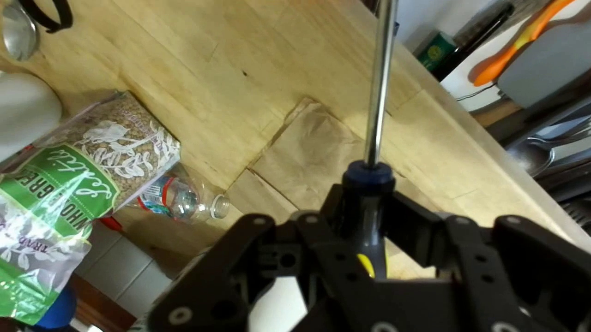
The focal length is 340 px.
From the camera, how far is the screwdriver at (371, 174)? approx. 15.7 centimetres
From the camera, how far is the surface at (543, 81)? approx. 33.1 centimetres
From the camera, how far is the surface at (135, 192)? approx. 33.7 centimetres
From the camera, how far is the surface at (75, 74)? approx. 39.0 centimetres
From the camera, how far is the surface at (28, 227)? approx. 26.5 centimetres
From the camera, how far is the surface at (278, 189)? approx. 34.6 centimetres
